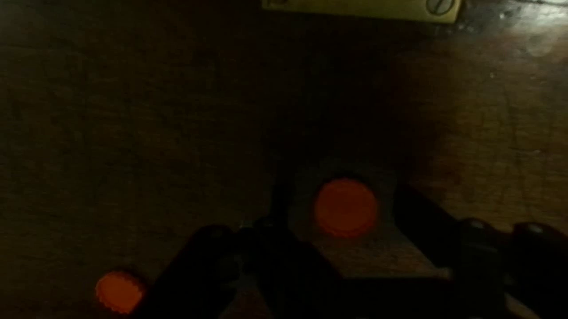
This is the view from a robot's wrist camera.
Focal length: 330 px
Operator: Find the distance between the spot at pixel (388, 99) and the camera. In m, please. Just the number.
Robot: 0.145
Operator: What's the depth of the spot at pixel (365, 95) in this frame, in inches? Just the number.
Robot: 5.7
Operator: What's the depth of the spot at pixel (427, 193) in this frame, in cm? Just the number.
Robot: 16.1
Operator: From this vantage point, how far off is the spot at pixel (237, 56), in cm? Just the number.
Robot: 14.5
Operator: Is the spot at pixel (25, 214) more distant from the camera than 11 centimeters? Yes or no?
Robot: Yes
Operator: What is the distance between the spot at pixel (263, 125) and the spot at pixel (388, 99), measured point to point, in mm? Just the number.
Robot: 58
